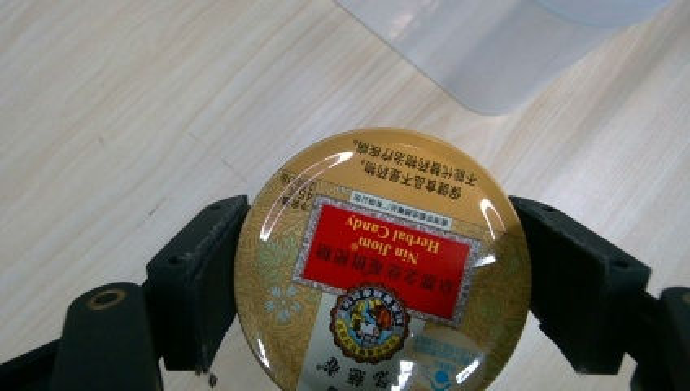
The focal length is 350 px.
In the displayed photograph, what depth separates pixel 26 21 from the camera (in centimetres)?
21.3

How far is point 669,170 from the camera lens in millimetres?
208

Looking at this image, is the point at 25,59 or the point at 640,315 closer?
the point at 640,315

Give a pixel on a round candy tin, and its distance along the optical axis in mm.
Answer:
[383,264], 80 mm

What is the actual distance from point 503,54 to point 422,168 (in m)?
0.148

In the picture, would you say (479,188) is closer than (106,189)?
Yes

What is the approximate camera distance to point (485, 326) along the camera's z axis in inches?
3.08

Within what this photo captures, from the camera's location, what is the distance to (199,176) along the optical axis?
19.9 centimetres

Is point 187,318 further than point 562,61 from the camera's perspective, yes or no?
No

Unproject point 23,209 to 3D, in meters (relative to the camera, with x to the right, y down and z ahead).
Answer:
(-0.177, 0.007, 0.192)

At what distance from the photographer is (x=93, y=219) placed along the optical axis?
193mm

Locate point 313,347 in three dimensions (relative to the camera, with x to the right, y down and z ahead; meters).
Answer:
(-0.007, 0.034, 0.078)

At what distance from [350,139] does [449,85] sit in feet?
0.486

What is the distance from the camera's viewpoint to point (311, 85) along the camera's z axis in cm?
21.1

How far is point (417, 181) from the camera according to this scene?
0.081 meters

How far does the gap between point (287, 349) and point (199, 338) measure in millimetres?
20

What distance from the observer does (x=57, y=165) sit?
19.7cm

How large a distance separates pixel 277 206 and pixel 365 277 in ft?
0.085
